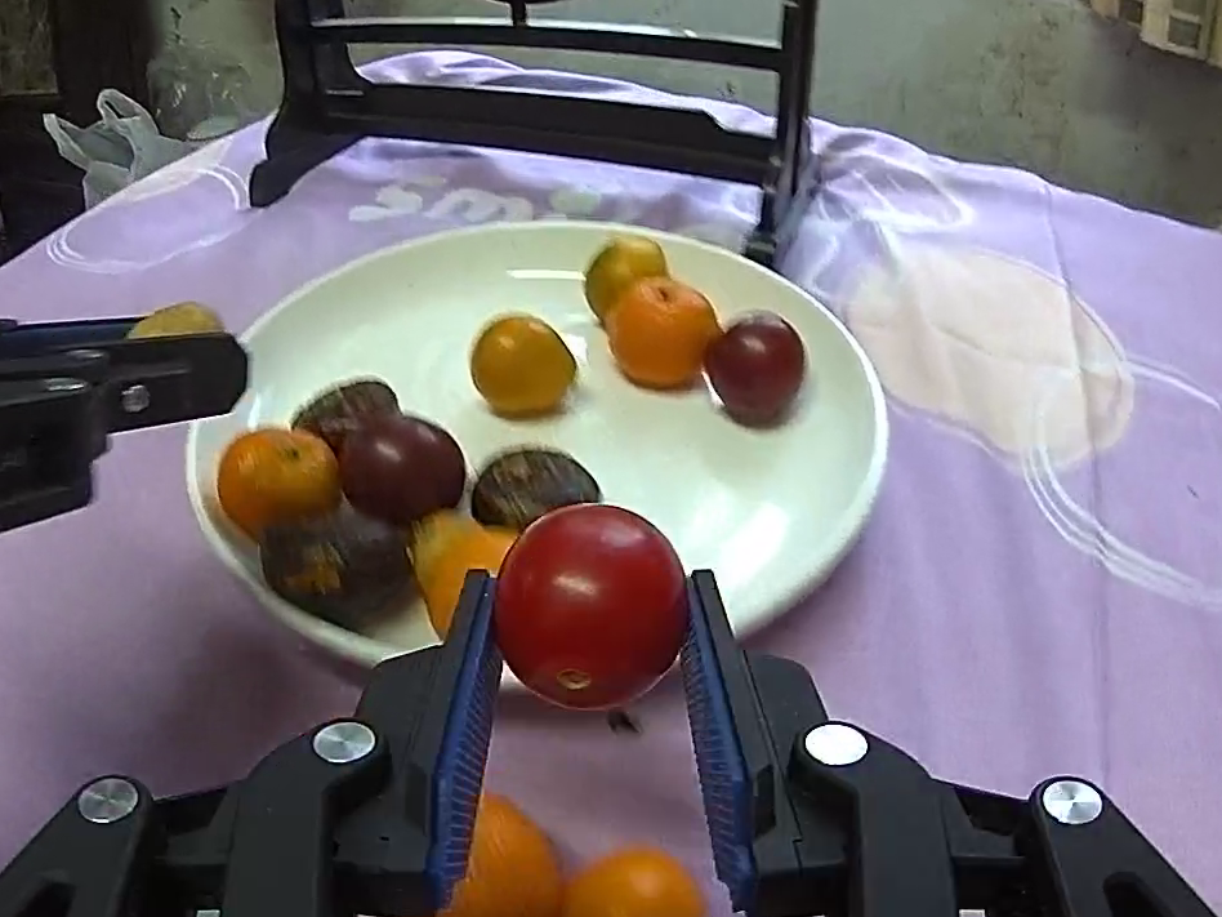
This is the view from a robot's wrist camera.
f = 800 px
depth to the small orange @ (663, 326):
30.9 cm
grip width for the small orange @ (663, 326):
4.2 cm
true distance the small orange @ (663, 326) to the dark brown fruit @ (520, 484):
9.6 cm
